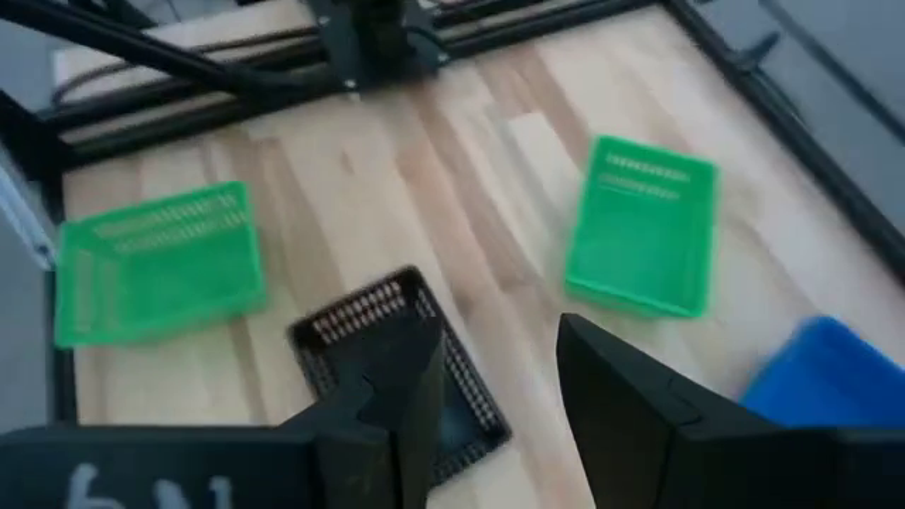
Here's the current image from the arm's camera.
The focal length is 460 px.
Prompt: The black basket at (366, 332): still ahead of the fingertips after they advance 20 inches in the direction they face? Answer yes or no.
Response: no

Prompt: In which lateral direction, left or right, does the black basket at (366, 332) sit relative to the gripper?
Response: left

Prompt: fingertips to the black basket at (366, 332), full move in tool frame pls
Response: 3.5 inches to the left, 5.9 inches down, 10.3 inches forward

